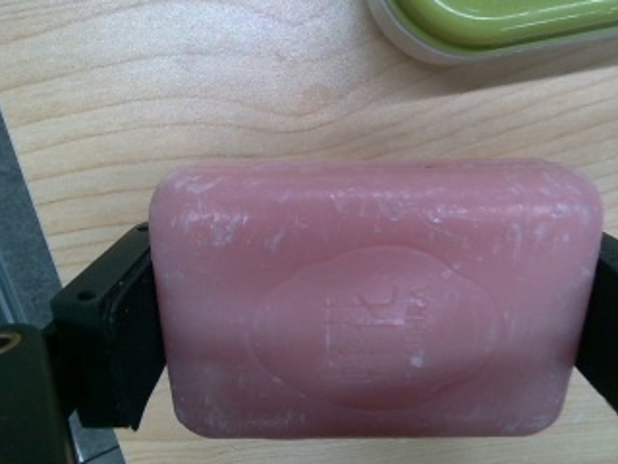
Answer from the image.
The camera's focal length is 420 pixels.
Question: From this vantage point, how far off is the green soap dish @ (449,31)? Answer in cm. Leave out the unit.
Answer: 8.5

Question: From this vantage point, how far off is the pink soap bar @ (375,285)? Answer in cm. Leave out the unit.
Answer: 7.1

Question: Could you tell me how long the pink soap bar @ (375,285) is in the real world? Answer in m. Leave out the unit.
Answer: 0.077

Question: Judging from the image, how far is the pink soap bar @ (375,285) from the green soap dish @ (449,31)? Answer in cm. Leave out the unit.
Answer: 5.4

